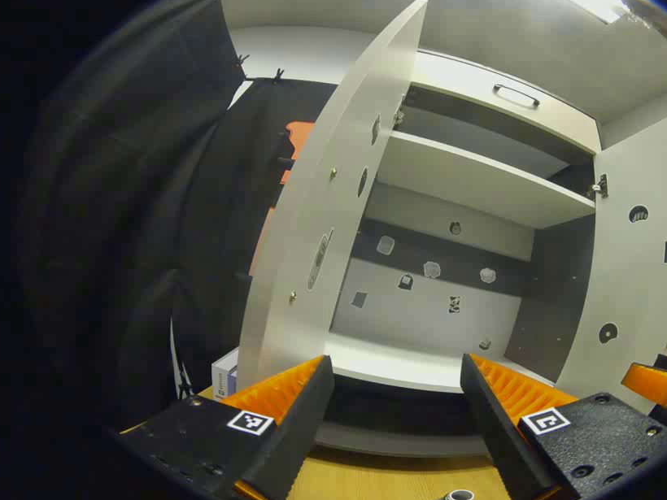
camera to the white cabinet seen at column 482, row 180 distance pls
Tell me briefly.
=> The white cabinet seen at column 482, row 180 lies at roughly 0.456 meters from the camera.
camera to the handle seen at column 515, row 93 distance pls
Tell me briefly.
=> The handle seen at column 515, row 93 lies at roughly 0.383 meters from the camera.
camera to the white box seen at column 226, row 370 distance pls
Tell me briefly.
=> The white box seen at column 226, row 370 lies at roughly 0.414 meters from the camera.
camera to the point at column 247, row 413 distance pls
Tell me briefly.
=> The point at column 247, row 413 lies at roughly 0.084 meters from the camera.
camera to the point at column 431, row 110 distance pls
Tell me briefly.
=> The point at column 431, row 110 lies at roughly 0.497 meters from the camera.
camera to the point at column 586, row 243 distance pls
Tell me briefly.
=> The point at column 586, row 243 lies at roughly 0.360 meters from the camera.
